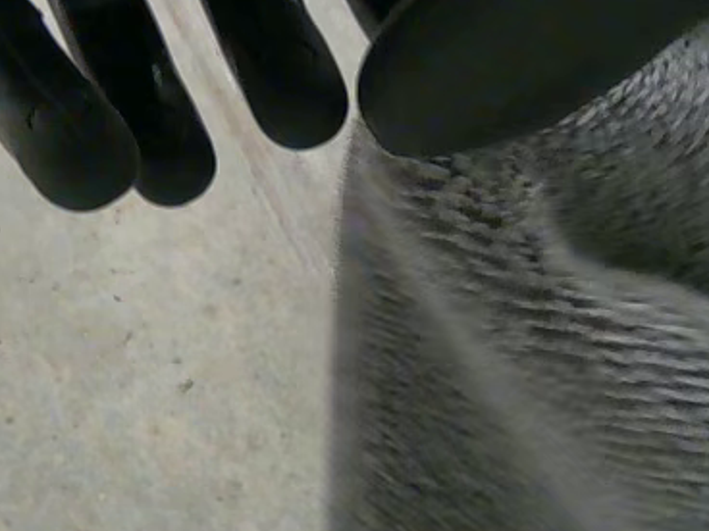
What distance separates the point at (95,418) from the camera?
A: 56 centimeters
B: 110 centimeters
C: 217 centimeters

A

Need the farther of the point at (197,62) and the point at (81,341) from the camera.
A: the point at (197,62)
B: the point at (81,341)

A

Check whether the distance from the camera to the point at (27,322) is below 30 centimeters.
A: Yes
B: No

B

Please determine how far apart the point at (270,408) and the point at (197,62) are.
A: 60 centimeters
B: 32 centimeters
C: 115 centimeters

B

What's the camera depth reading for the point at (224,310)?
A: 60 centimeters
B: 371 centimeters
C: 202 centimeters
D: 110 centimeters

A

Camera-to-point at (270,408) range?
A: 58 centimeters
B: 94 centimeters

A

